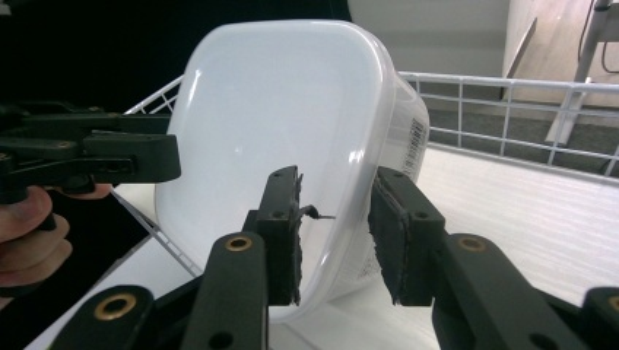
The estimated depth of pixel <221, 266> from the camera is 6 cm.
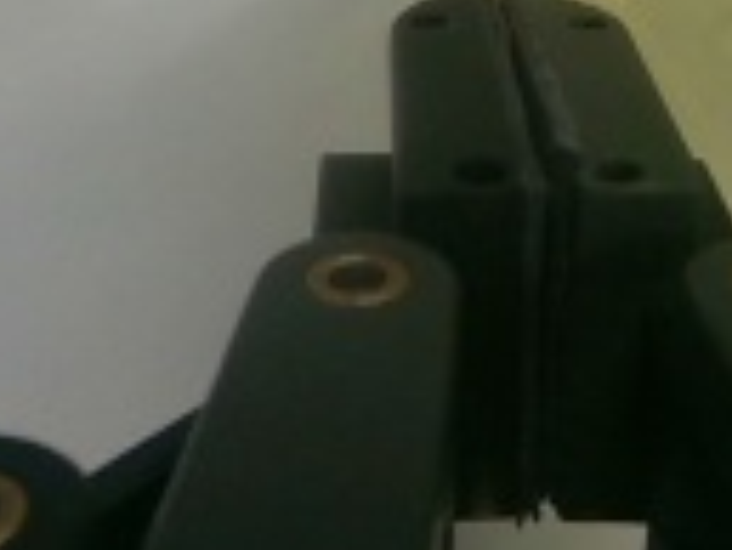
The estimated depth of pixel <343, 371> from the camera is 7 cm.
